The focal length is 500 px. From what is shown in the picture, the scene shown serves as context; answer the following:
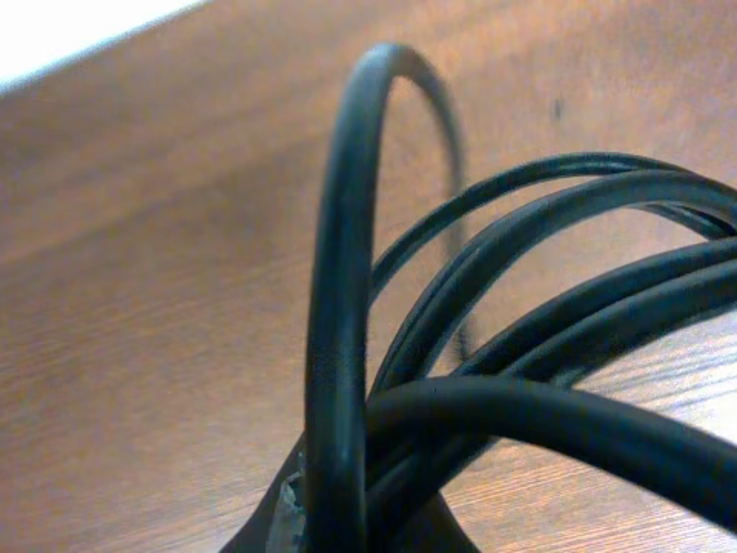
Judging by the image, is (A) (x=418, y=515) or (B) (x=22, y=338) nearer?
(A) (x=418, y=515)

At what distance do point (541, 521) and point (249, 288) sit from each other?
0.882 ft

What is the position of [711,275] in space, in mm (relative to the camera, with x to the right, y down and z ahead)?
(53, 0, 77)

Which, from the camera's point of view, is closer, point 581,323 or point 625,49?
point 581,323

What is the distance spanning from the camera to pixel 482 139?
1.197ft

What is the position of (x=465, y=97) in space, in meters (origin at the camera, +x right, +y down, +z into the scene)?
(0.072, -0.132, 0.369)

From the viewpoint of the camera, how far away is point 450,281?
0.094 m

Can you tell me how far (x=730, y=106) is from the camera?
338 millimetres

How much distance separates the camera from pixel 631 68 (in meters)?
0.351

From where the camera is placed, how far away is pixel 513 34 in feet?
1.202

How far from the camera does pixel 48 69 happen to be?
433mm

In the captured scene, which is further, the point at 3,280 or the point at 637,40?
the point at 3,280

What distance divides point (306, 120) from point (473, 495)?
0.998 ft

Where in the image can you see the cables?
[350, 309]

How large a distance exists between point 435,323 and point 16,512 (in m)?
0.480

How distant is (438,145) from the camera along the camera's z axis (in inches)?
14.57

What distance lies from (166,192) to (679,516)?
44.2 centimetres

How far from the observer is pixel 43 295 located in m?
0.419
